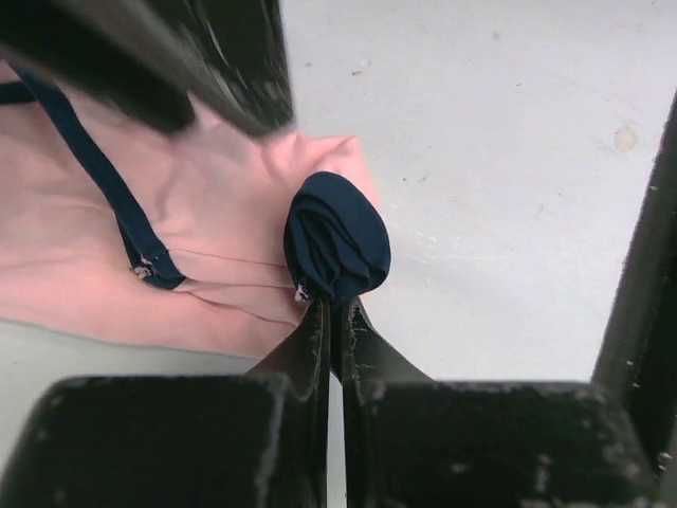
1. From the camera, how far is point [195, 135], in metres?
0.153 metres
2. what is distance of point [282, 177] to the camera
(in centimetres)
15.3 centimetres
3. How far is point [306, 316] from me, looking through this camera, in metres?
0.122 metres
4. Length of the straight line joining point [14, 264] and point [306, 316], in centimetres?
11.6 centimetres
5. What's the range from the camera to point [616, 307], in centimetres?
17.3 centimetres
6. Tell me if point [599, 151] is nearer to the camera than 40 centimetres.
Yes
